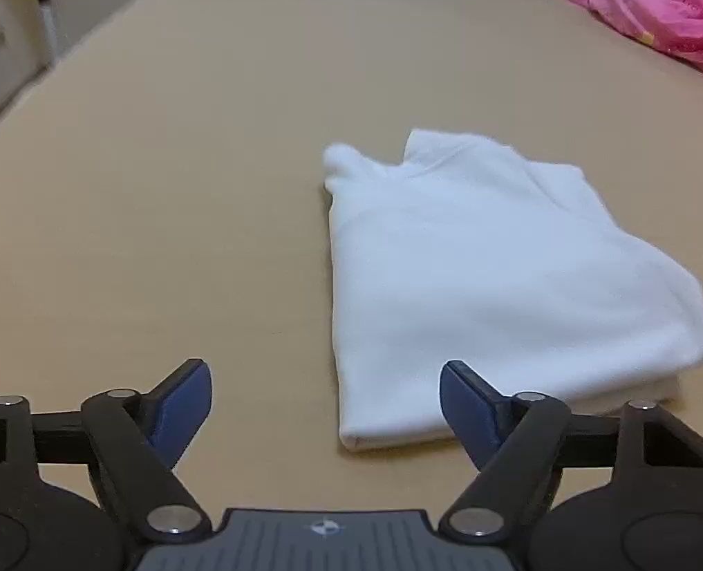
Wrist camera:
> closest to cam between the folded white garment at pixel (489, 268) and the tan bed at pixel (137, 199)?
The folded white garment is nearer the lens.
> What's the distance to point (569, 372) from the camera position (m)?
I'd say 0.275 m.
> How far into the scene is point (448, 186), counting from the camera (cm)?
40.3 cm or so.
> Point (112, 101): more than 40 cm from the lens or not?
yep
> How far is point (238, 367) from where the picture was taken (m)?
0.329 m or so.
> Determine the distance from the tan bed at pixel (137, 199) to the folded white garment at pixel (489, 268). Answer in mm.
Around 337 mm.
